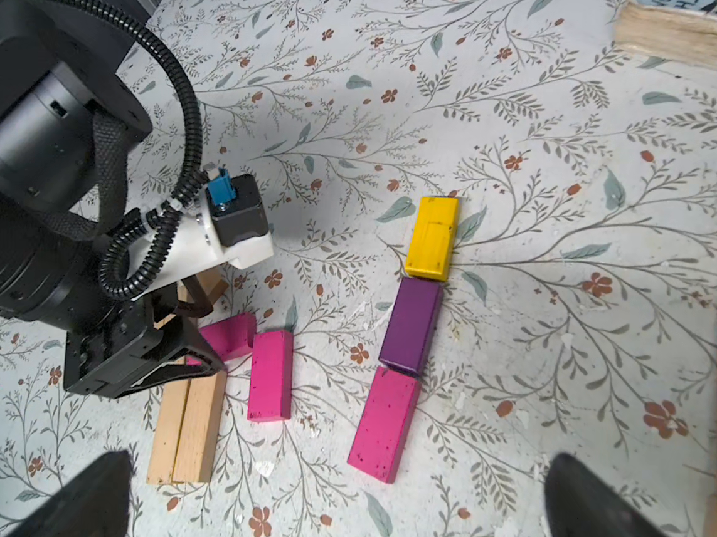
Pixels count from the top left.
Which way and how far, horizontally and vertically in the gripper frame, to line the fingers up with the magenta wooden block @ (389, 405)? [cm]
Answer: It's 3.1 cm right and 12.5 cm down.
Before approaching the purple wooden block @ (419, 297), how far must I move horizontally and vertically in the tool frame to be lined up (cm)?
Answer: It's 5.4 cm right and 8.1 cm down in the gripper's frame.
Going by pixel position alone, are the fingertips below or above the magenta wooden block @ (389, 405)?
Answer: The fingertips appear below the magenta wooden block @ (389, 405) in the picture.
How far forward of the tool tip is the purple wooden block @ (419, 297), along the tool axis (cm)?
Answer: About 18.6 cm.
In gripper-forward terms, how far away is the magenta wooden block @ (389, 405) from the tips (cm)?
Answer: 13.7 cm ahead.
